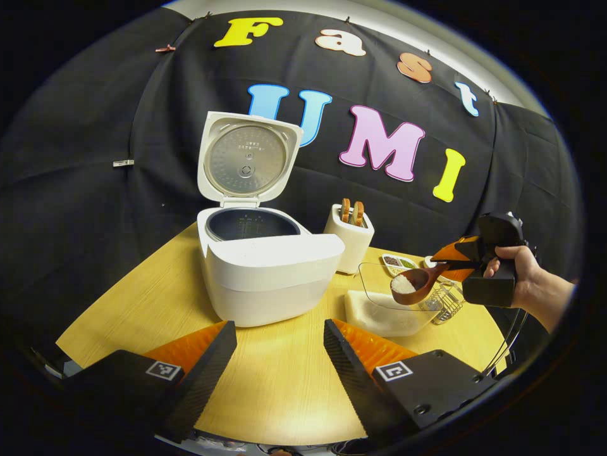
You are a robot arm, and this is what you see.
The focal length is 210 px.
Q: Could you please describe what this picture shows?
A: A wide-angle view shows a white rice cooker with its lid open on a table, a toaster behind it, and a hand on the right working a gripper that holds a spoon of white grains, with colourful letters on a black curtain behind.
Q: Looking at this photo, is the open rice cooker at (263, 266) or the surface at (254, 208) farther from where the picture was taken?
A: the surface at (254, 208)
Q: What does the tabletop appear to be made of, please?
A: Light-coloured wood
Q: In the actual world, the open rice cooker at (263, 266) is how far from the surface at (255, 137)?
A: 0.341 m
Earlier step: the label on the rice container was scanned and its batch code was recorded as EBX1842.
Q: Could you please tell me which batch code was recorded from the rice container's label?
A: The recorded batch code was EBX1842.
